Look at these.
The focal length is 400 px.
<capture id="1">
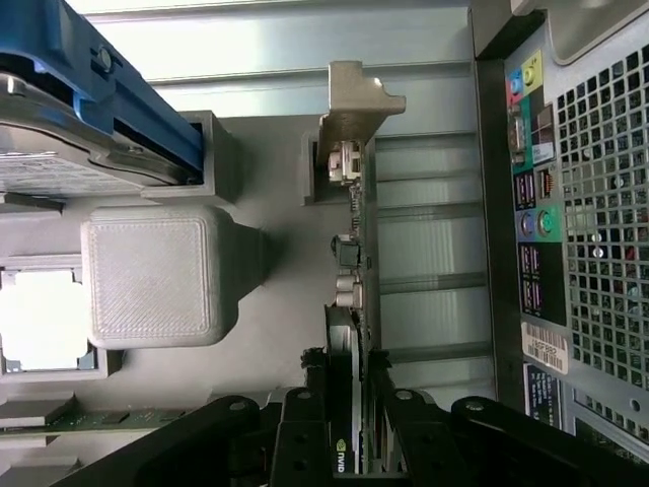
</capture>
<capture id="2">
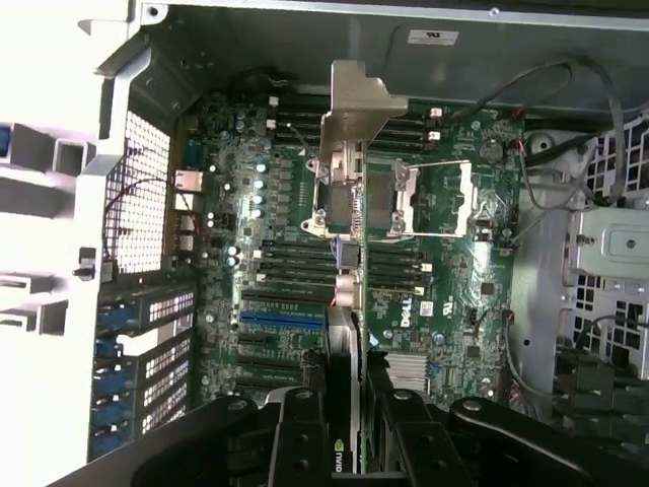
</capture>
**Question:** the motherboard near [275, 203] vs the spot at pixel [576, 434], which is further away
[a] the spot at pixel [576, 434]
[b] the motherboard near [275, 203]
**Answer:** [b] the motherboard near [275, 203]

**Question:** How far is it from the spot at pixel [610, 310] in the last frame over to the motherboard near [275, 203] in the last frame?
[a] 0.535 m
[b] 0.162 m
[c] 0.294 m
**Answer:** [c] 0.294 m

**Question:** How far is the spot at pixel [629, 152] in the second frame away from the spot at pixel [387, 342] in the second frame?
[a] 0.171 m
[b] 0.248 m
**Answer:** [b] 0.248 m

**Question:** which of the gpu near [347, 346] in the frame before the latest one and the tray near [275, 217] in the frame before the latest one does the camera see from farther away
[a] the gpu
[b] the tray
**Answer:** [b] the tray

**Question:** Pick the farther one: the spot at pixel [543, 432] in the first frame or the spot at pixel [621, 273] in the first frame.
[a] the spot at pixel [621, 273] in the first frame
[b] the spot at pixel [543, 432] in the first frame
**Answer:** [a] the spot at pixel [621, 273] in the first frame

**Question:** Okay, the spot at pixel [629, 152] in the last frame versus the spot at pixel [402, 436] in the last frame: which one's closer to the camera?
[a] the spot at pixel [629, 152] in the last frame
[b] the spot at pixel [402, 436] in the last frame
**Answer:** [b] the spot at pixel [402, 436] in the last frame

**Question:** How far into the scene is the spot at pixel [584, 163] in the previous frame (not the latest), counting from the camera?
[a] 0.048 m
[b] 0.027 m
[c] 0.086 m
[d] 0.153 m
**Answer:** [d] 0.153 m

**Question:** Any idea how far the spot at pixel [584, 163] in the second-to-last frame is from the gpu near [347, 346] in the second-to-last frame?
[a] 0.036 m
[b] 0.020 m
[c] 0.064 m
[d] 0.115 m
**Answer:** [d] 0.115 m

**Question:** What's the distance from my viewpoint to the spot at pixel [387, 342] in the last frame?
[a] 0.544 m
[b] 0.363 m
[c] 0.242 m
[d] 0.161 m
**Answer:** [b] 0.363 m

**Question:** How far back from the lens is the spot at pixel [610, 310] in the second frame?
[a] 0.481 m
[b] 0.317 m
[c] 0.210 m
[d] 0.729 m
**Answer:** [b] 0.317 m

